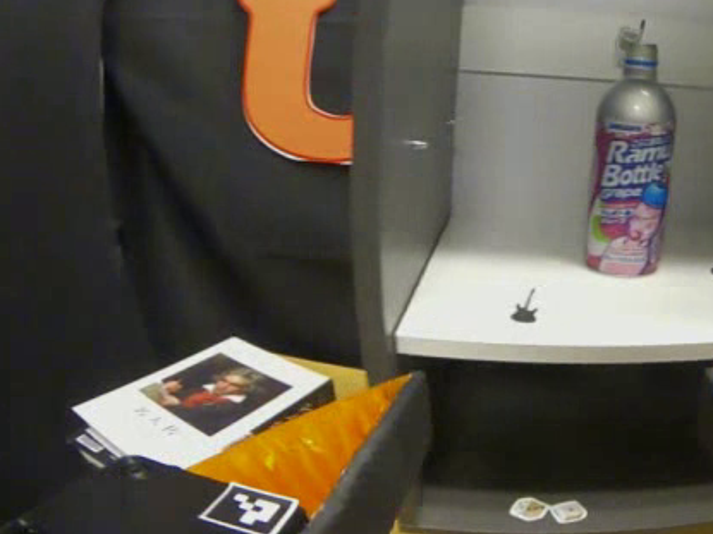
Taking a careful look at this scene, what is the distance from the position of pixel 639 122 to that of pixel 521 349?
19.7 cm

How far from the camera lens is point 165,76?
29.88 inches

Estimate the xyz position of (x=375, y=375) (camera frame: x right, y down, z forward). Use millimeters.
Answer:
(7, 68, 305)

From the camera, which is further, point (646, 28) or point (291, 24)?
point (291, 24)

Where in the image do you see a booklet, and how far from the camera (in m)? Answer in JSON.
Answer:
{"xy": [203, 399], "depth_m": 0.552}

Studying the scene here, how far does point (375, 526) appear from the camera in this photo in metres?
0.112

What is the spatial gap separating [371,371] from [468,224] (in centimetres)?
26.0

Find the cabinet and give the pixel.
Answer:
(409, 35)

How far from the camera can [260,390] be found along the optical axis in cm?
57.1

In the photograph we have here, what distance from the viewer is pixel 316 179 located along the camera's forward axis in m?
0.742

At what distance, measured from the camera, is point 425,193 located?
0.377 meters

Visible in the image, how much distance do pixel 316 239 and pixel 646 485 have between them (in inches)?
21.40

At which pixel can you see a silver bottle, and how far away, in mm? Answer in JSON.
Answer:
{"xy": [629, 162], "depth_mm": 338}

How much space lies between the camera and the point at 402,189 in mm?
309

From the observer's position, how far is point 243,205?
79.8 centimetres

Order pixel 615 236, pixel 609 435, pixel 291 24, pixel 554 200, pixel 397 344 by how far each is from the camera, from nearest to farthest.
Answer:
pixel 397 344, pixel 615 236, pixel 609 435, pixel 554 200, pixel 291 24

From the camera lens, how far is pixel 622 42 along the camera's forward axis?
0.430 m

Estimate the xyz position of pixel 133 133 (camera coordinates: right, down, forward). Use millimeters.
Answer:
(-370, -203, 806)

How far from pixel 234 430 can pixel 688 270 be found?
439 mm

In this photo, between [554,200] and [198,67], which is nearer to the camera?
[554,200]
